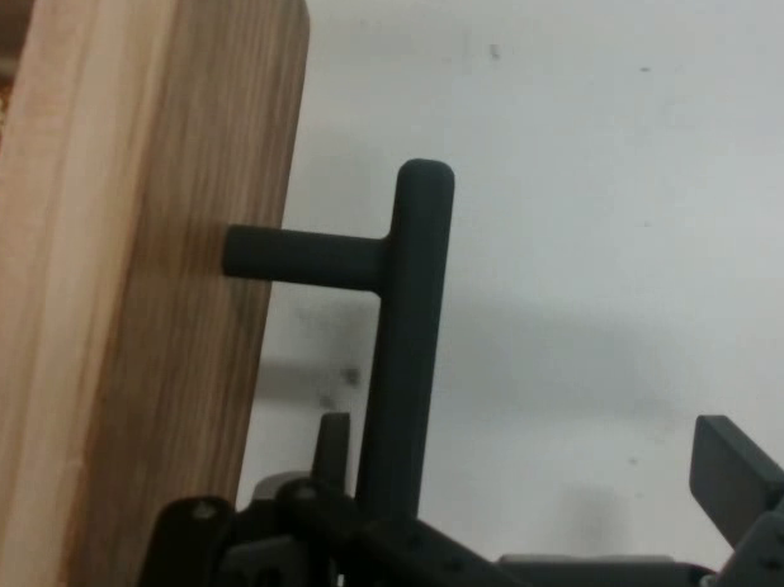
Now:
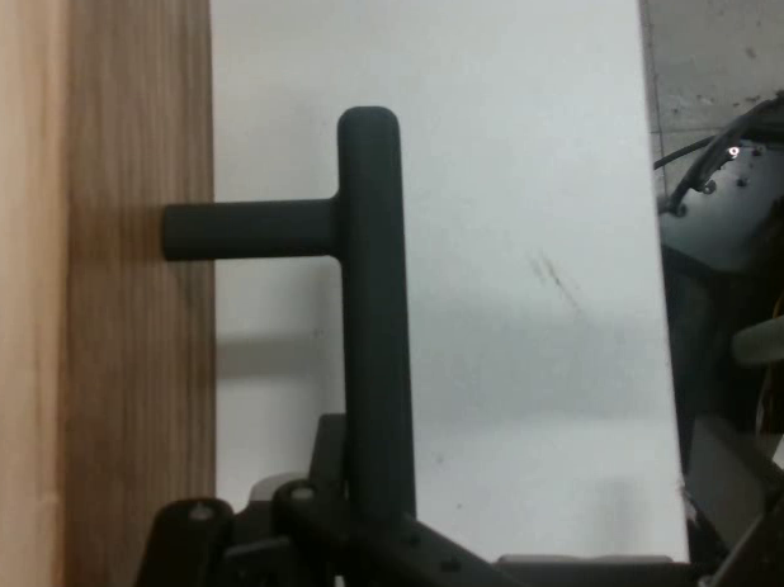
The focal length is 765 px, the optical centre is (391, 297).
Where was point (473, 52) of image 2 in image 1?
out of view
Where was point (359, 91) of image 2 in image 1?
out of view
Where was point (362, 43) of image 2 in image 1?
out of view
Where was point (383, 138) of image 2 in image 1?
moved
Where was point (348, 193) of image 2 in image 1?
moved
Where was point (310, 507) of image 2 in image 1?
on the gripper
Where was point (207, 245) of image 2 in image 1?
moved
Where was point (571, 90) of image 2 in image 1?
out of view
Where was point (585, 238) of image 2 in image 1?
out of view
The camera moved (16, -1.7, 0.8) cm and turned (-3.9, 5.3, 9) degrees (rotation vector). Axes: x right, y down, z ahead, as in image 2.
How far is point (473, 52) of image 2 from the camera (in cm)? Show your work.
In image 1: out of view, so can't triangulate
Estimated depth: about 26.4 cm
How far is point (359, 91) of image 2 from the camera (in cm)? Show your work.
In image 1: out of view, so can't triangulate
Estimated depth: about 26.3 cm
